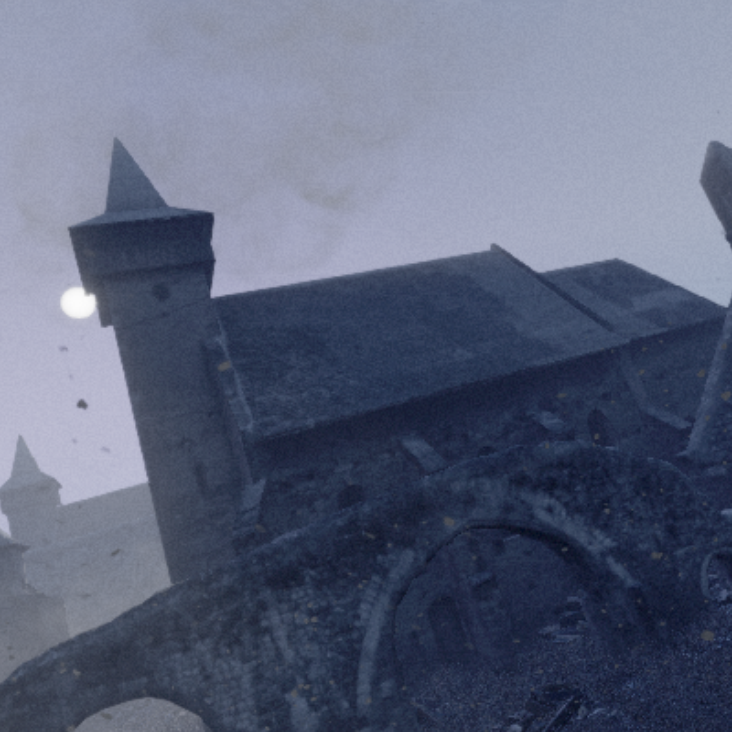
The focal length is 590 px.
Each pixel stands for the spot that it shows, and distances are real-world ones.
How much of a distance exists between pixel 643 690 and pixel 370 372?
34.6 feet

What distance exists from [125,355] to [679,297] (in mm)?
21000

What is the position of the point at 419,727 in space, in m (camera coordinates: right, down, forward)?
(1.06, 7.10, 11.58)

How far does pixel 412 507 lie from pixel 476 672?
6264 mm

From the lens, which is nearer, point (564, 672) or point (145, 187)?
point (564, 672)

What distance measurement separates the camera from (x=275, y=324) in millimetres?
19707

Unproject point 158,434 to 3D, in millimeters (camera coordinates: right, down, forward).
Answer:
(-6019, 1990, 17108)

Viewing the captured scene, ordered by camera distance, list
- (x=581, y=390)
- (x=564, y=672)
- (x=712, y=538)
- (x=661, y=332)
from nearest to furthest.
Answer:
1. (x=564, y=672)
2. (x=712, y=538)
3. (x=581, y=390)
4. (x=661, y=332)

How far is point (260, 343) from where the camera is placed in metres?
18.8

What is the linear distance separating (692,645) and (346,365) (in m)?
11.1

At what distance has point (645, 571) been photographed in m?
12.3

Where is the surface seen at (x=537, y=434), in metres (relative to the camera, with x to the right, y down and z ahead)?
(5.18, 2.07, 17.65)

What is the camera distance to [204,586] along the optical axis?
1046 centimetres

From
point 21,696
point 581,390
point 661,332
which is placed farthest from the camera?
point 661,332

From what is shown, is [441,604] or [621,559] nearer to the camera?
[621,559]

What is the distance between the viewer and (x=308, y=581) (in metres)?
10.8

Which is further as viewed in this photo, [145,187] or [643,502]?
[145,187]

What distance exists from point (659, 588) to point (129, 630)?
34.2 ft

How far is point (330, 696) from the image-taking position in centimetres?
1031

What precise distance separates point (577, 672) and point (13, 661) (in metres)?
18.8

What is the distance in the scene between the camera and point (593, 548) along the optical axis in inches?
481

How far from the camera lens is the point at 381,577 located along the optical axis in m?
11.1

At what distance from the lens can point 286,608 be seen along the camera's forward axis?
10571 millimetres
